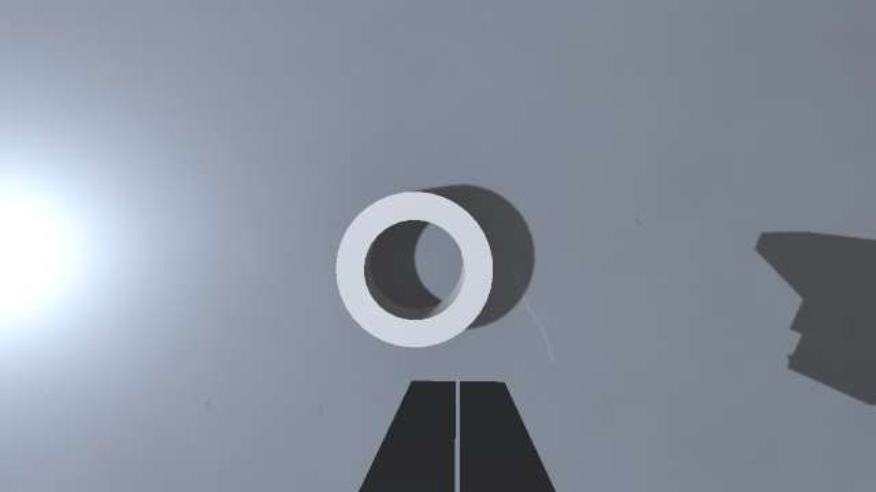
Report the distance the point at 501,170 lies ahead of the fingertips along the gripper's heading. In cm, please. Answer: 12.9 centimetres
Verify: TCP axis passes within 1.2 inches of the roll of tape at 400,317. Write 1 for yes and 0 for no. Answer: 0
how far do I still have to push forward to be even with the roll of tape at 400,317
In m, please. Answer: 0.091 metres
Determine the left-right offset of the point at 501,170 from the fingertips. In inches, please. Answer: 0.6 inches to the right
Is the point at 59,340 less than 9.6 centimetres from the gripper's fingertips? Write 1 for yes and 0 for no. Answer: 0
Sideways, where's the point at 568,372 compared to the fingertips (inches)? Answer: 1.6 inches to the right
